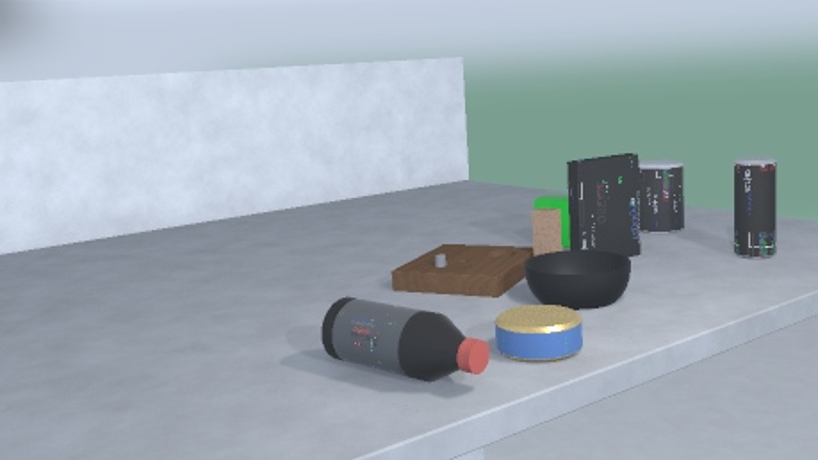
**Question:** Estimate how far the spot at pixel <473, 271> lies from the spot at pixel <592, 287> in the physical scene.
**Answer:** Approx. 17.3 centimetres.

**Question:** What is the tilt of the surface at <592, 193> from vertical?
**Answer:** Approx. 0°.

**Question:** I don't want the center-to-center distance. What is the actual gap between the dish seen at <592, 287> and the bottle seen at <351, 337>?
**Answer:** Approx. 20.1 centimetres.

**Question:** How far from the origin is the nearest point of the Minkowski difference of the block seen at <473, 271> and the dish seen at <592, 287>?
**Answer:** Approx. 3.4 centimetres.

